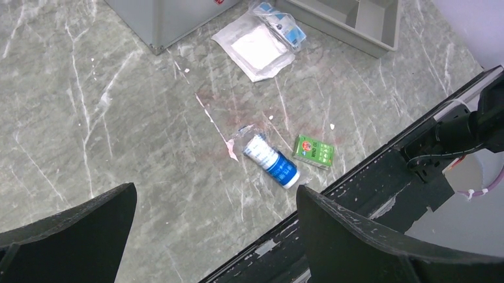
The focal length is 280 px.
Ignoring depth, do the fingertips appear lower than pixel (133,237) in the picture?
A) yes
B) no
B
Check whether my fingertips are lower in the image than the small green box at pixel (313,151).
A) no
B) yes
B
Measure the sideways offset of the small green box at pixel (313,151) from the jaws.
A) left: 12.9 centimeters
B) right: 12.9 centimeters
B
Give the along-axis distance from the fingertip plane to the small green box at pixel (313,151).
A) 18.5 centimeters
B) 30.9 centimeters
A
